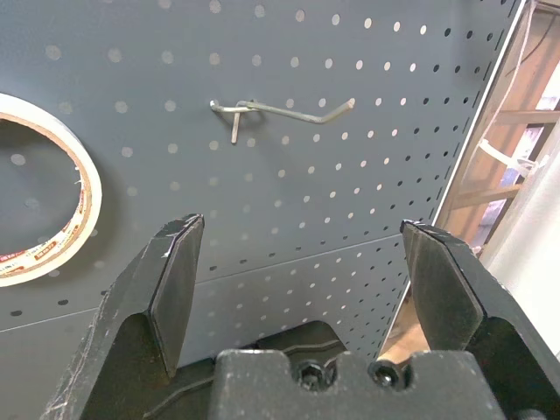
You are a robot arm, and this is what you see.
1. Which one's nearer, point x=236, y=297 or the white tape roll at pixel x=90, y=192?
the white tape roll at pixel x=90, y=192
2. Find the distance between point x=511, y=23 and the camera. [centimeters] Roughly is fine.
29 cm
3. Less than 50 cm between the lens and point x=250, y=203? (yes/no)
yes
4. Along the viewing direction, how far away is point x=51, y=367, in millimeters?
239 mm
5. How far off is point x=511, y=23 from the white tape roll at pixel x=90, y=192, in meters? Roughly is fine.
0.34 m
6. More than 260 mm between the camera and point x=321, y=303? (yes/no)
yes
